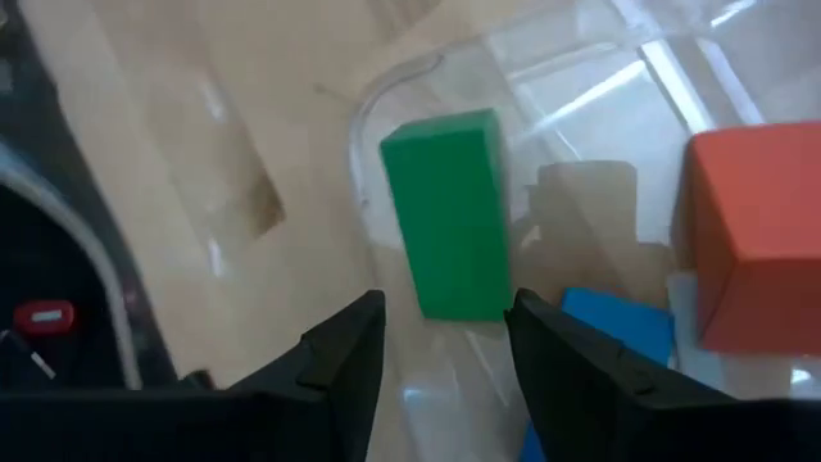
**Question:** Determine the vertical component, in the gripper camera image, of the blue brick at <621, 326>'s offset from the gripper's pointing line.
**Answer:** down 0.7 centimeters

**Question:** Is it a move to the right to line the TCP up with the blue brick at <621, 326>?
(A) No
(B) Yes
**Answer:** B

**Question:** What's the depth to the blue brick at <621, 326>?
(A) 6.8 centimeters
(B) 11.2 centimeters
(C) 2.5 centimeters
(D) 4.2 centimeters
**Answer:** B

